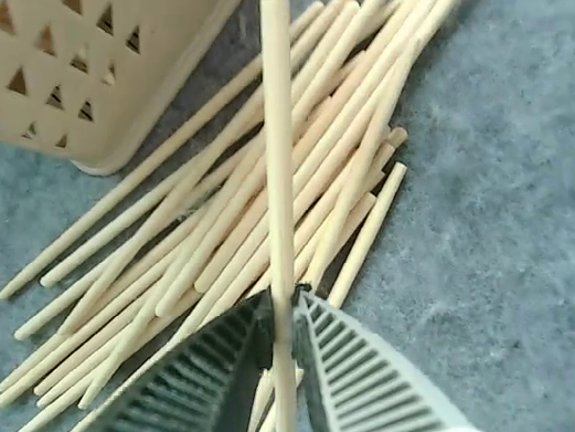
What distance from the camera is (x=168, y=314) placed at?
20.2 cm

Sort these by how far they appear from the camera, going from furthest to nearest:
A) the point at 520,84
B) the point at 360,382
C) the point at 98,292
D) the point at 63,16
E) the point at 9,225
the point at 9,225 > the point at 98,292 > the point at 520,84 > the point at 63,16 > the point at 360,382

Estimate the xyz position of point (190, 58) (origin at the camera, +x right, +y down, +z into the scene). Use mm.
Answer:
(-40, -65, 206)

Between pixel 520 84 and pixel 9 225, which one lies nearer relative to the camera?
pixel 520 84

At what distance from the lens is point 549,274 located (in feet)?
0.547

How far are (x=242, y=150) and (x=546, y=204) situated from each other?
0.112m

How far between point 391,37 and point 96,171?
135 mm

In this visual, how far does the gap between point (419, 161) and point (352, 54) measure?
48 millimetres

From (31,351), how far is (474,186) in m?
0.201

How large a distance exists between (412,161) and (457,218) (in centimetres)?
2.6

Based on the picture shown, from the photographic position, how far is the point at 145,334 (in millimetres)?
204

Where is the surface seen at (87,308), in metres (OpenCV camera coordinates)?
(-0.085, 0.039, 0.212)

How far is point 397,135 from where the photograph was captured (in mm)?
181

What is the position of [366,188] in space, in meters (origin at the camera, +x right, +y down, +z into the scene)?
(0.029, -0.010, 0.181)

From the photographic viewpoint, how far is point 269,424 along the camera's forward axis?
18.4 centimetres

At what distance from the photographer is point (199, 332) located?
0.111 metres

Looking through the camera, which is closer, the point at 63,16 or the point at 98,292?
the point at 63,16

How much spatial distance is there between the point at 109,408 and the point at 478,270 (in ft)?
0.431

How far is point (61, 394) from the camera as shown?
21.5 cm

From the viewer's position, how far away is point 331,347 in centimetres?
10.3

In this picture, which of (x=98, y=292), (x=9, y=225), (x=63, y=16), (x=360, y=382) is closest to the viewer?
(x=360, y=382)

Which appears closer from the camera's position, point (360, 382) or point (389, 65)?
point (360, 382)

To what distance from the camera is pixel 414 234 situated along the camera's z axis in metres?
0.180
